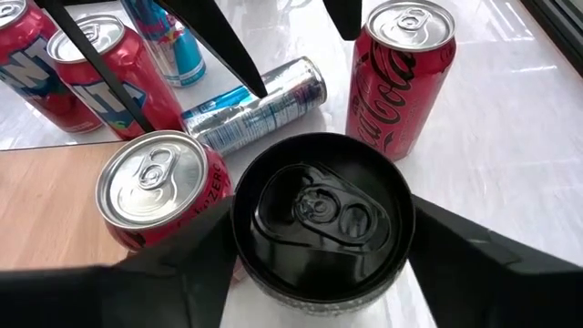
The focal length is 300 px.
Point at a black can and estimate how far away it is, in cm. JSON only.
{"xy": [322, 212], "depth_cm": 9.4}
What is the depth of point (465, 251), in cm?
7.1
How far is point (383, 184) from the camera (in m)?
0.10
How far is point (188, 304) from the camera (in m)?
0.06
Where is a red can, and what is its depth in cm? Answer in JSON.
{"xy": [405, 41], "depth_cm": 17.7}
